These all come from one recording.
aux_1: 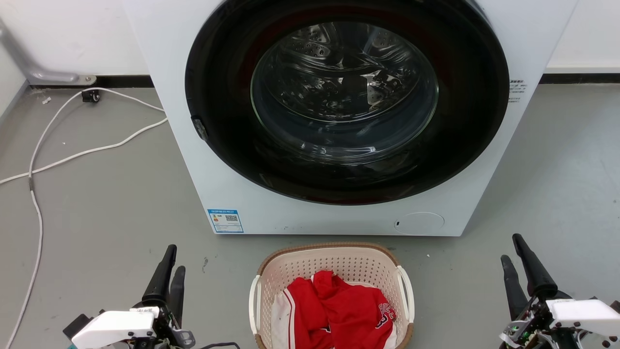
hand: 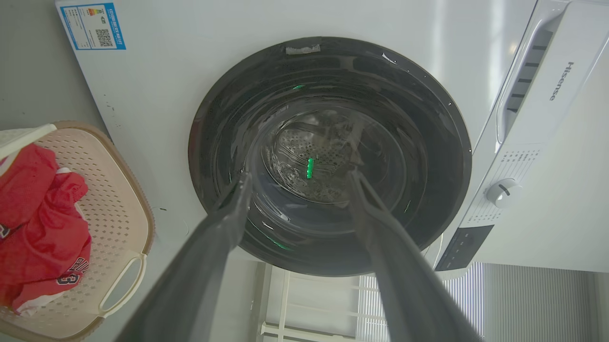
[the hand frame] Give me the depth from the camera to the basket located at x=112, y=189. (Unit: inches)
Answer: 16.3 in
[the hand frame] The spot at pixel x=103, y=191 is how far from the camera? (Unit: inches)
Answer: 16.5 in
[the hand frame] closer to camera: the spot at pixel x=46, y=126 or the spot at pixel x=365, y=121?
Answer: The spot at pixel x=46, y=126
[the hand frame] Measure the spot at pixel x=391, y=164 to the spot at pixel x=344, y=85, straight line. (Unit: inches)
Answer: 6.9 in
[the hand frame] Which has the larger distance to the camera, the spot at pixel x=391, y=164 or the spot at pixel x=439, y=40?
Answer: The spot at pixel x=391, y=164
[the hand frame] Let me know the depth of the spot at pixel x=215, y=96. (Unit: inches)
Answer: 14.9 in
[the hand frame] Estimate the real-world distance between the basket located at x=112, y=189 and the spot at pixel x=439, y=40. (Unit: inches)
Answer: 23.2 in
